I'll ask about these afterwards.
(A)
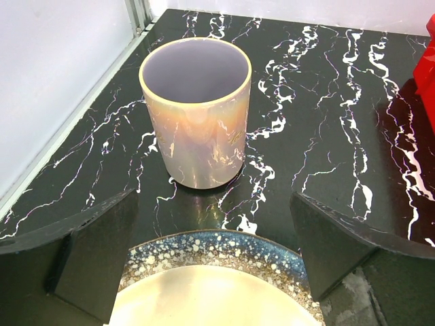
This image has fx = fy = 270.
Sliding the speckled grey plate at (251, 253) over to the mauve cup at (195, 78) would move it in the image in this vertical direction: up.
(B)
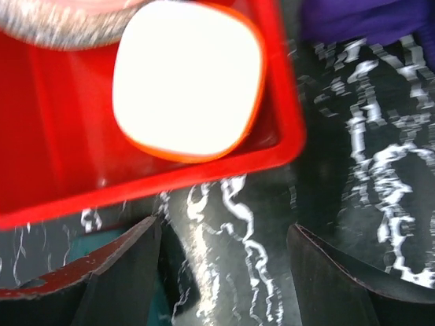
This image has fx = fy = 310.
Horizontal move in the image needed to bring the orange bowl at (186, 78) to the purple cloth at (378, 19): right.
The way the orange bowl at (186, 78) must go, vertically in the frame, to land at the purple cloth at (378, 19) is up.
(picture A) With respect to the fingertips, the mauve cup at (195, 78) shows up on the left side of the frame.
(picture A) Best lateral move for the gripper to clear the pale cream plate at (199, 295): right.
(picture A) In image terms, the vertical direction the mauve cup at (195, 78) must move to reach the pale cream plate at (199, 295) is down.
